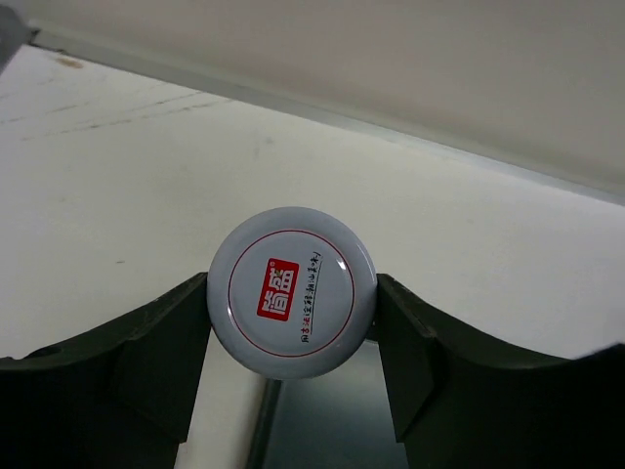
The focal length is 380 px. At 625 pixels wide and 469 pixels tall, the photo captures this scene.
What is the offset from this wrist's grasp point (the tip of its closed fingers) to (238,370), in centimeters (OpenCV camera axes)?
(-5.4, 9.9, 18.7)

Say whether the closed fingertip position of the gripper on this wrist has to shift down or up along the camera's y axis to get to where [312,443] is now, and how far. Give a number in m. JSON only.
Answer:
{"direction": "down", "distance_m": 0.157}

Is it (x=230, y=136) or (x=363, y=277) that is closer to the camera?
(x=363, y=277)

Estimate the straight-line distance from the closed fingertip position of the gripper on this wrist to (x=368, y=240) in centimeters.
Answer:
26.6

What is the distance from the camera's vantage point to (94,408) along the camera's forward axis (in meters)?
0.065

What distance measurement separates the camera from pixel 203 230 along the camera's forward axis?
38.0 centimetres

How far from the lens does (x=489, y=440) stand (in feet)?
0.199

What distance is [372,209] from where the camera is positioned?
421mm

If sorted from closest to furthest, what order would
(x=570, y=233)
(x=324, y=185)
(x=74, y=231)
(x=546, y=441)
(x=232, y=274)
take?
(x=546, y=441) < (x=232, y=274) < (x=74, y=231) < (x=324, y=185) < (x=570, y=233)

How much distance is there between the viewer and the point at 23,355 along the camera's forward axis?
31.4 centimetres

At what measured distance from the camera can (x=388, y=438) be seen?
0.335 meters

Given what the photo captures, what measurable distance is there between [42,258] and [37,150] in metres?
0.119

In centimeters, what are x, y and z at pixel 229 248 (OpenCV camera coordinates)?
(-2.7, 0.3, 13.4)

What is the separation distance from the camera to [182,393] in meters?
0.110

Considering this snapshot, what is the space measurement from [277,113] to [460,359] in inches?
16.63

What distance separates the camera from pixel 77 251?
13.87 inches

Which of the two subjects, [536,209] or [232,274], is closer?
[232,274]

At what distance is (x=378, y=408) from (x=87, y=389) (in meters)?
0.324

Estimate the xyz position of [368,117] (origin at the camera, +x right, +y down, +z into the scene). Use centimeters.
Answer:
(7.9, -15.2, 47.2)

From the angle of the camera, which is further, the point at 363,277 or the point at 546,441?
the point at 363,277

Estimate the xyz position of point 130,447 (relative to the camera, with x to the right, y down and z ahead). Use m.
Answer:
(-0.037, 0.044, 0.079)

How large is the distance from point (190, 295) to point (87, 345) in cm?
4.2

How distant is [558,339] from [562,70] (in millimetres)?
269

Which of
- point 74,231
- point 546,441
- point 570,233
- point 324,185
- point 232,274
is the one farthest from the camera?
point 570,233

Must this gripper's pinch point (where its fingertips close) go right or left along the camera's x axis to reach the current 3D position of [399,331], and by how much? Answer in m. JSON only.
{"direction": "right", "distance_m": 0.032}

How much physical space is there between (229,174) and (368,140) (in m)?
0.172

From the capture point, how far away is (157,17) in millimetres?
412
